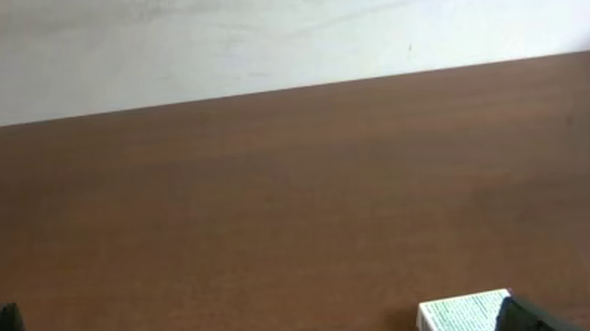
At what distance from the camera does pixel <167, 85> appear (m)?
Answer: Depth: 0.610 metres.
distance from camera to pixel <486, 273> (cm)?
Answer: About 32.2 centimetres.
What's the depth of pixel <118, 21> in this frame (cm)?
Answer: Approximately 56.4 centimetres.
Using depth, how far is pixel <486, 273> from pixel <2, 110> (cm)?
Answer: 61.4 centimetres or so.
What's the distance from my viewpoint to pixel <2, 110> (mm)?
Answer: It's about 620 millimetres away.
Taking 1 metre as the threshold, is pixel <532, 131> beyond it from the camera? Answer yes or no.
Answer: no
